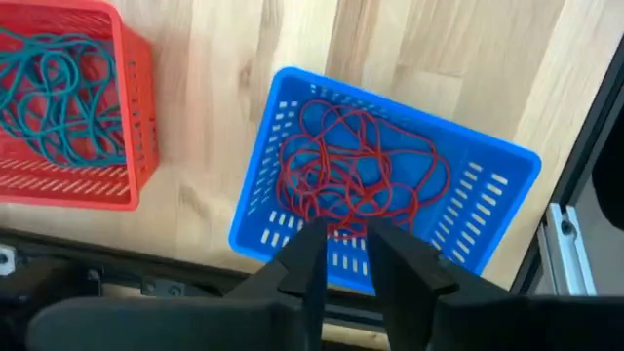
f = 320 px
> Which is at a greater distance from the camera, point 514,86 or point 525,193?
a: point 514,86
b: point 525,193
a
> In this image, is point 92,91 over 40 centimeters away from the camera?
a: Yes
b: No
b
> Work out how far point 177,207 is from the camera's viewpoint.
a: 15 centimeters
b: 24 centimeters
b
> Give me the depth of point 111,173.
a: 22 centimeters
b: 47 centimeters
a
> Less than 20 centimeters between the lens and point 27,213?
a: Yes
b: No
b
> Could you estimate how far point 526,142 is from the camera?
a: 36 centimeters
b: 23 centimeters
b
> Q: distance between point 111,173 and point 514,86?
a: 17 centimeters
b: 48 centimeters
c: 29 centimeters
c
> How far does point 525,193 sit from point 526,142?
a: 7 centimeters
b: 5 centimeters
a
